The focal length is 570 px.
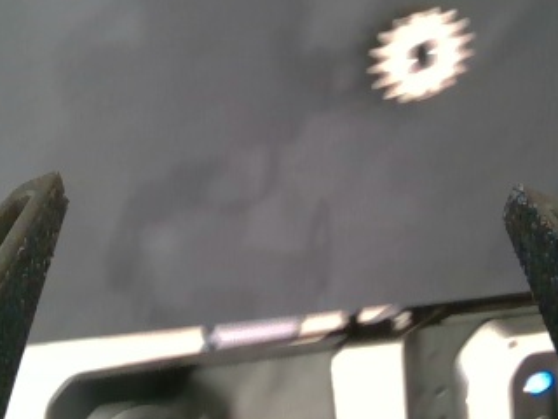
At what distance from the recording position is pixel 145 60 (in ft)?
0.894

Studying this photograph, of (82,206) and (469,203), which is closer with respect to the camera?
(82,206)

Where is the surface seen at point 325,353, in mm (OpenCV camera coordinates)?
(35, 113, 446)

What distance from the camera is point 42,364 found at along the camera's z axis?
1.317 ft

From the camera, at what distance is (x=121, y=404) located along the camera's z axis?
1.370 feet

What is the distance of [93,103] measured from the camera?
0.279 metres

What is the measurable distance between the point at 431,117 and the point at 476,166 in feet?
0.149

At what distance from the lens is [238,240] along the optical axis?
334 millimetres

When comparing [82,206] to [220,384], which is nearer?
[82,206]

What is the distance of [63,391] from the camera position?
415 mm

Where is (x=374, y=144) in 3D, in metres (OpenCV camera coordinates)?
(0.051, -0.036, 0.317)

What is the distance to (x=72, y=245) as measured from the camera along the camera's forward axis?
0.317 m

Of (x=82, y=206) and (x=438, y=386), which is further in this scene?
(x=438, y=386)

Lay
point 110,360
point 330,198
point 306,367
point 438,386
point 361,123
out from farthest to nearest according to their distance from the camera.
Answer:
point 438,386 > point 306,367 > point 110,360 > point 330,198 > point 361,123

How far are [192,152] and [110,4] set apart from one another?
0.084 meters

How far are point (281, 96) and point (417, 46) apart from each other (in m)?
0.070

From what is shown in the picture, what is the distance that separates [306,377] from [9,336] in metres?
0.374

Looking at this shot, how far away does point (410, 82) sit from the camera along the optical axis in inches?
10.97

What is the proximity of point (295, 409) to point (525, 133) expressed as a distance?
26.2 cm

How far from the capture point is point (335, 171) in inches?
12.69

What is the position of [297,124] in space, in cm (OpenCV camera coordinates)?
(0.9, -4.5, 30.4)

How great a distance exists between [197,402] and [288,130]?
23.7 cm

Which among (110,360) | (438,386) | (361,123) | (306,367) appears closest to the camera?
(361,123)
